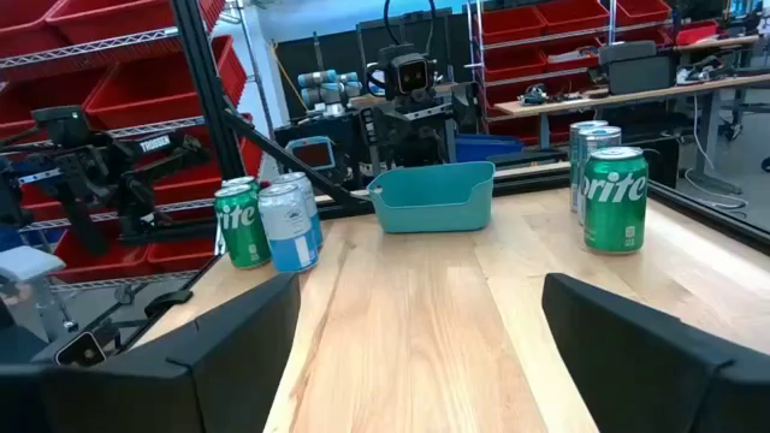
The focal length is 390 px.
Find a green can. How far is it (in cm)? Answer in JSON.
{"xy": [236, 202], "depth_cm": 56.1}
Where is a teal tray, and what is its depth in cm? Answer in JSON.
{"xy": [434, 208], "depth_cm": 60.5}
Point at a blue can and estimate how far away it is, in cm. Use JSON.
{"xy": [295, 178], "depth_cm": 58.4}
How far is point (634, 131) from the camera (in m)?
2.498
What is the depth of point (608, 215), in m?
0.453
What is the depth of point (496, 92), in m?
2.881
